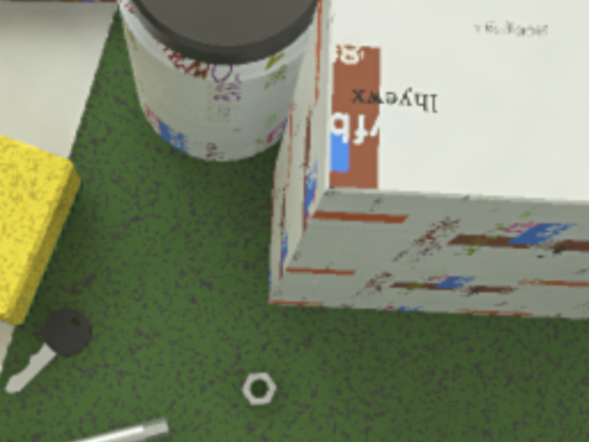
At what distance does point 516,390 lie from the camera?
0.44 meters

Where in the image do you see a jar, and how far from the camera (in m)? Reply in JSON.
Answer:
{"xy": [219, 3], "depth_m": 0.325}

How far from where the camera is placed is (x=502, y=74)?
23.3cm

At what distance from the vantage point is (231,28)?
32.3 centimetres

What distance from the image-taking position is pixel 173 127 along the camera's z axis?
1.354 feet
